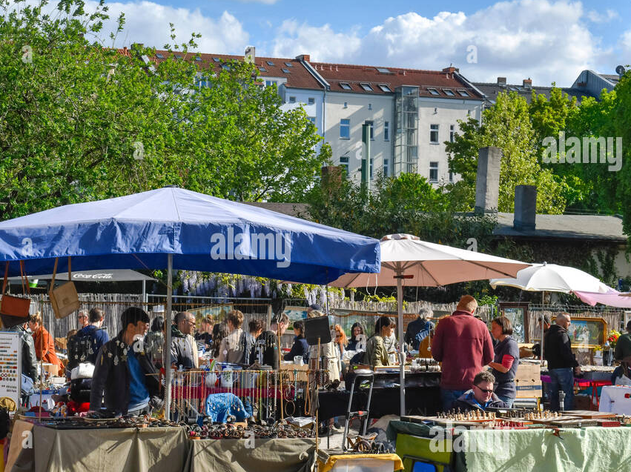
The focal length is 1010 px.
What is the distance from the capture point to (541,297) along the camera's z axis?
33.4m

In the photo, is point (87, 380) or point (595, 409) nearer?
point (87, 380)

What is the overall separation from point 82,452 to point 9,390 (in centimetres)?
511

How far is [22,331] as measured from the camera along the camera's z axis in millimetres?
13123

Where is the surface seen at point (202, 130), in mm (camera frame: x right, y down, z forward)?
(-3682, -3414, 32647)

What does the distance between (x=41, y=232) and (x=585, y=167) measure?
51.9 metres

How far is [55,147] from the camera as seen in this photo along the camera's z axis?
26235 mm

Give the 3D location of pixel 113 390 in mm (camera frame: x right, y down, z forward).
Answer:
(-1812, 1386, 8910)

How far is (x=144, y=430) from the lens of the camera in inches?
321

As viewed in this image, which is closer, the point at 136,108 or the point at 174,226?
the point at 174,226

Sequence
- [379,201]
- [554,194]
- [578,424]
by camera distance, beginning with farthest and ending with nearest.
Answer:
[554,194], [379,201], [578,424]

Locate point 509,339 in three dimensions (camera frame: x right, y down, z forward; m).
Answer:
(2.21, 1.19, 11.64)

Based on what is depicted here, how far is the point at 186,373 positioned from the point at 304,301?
1691 cm

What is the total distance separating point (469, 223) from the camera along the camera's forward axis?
1344 inches

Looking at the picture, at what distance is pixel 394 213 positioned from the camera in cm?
3312

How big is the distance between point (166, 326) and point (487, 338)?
381 cm

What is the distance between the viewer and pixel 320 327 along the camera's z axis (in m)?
10.6

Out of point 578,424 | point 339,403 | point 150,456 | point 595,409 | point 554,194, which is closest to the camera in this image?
point 150,456

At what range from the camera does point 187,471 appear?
826cm

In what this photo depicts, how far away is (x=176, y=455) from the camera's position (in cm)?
830

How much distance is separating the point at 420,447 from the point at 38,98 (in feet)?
62.1

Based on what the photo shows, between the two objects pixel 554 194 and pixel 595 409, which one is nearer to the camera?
pixel 595 409

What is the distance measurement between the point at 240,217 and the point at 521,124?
4749 cm
